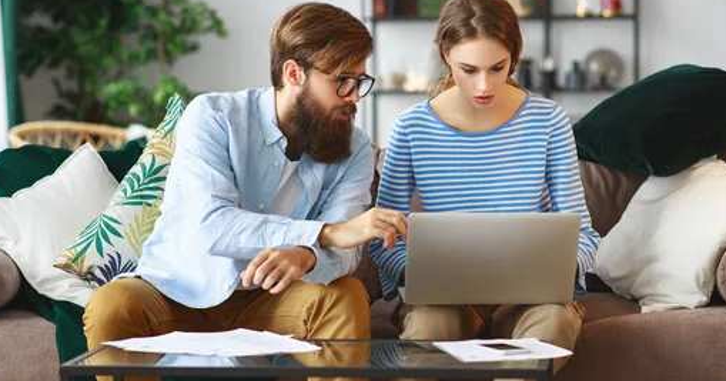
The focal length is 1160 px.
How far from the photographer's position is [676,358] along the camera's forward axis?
2550mm

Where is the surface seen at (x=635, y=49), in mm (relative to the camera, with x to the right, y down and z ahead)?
(1530, -793, 6492)

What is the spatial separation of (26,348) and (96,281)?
0.81ft

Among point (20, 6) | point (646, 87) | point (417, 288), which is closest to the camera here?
point (417, 288)

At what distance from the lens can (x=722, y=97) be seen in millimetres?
2949

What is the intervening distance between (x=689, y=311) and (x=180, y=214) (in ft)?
3.82

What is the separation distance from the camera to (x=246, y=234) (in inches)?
91.7

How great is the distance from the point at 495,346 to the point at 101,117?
187 inches

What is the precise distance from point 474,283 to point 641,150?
867mm

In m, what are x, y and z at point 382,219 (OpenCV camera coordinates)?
(0.04, 0.05, 2.21)

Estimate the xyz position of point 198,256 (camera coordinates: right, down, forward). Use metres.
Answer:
(-0.34, 0.14, 2.42)

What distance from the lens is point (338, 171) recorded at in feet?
8.27

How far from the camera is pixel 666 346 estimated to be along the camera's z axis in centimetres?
255

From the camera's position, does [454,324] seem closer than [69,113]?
Yes

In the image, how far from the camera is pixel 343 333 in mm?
2261

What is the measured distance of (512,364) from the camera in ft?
5.98

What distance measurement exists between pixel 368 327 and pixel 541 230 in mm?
399

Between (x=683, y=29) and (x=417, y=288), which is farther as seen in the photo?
(x=683, y=29)

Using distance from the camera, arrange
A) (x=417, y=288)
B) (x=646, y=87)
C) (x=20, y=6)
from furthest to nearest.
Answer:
(x=20, y=6), (x=646, y=87), (x=417, y=288)

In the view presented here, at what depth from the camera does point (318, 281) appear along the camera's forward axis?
7.65 ft

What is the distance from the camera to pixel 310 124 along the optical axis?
8.01 ft

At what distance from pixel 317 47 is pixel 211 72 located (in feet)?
14.4

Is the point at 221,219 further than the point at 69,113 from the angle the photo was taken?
No
